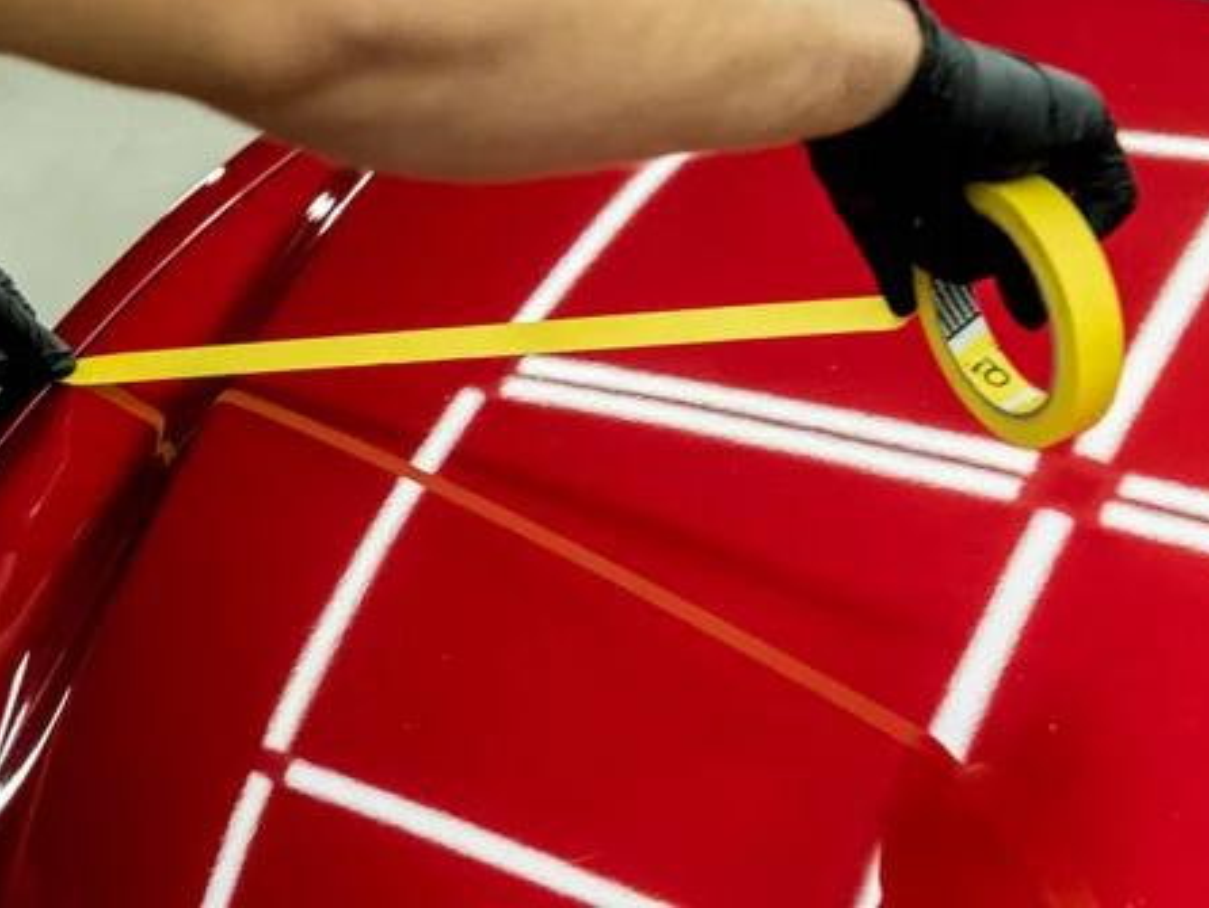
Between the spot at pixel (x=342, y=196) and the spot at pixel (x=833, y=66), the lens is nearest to the spot at pixel (x=833, y=66).
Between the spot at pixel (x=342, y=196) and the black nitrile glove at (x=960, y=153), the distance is 0.42 m.
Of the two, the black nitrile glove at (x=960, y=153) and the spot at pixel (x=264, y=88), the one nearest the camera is the spot at pixel (x=264, y=88).
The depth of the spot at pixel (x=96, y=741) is 0.95 m.
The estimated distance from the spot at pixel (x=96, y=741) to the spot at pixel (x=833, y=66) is 0.43 m.
